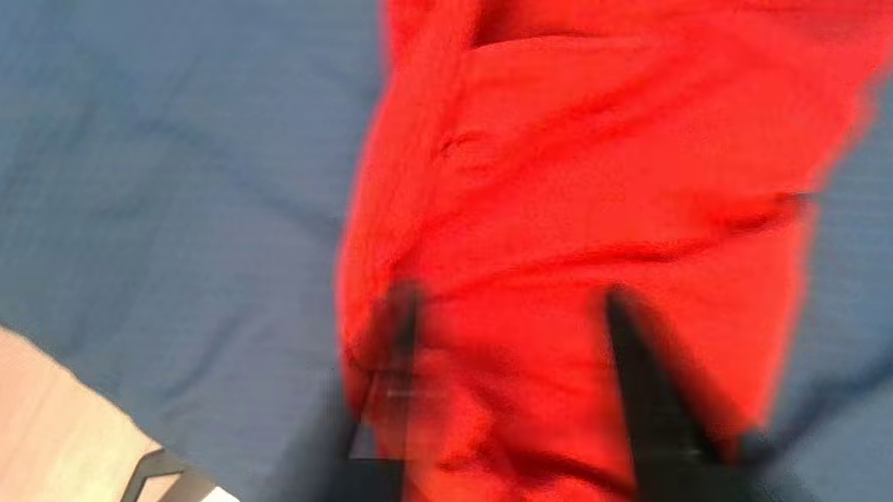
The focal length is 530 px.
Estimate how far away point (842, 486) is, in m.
0.240
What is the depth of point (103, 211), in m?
0.241
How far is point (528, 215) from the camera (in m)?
0.176
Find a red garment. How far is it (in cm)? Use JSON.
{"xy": [612, 133], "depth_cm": 17.4}
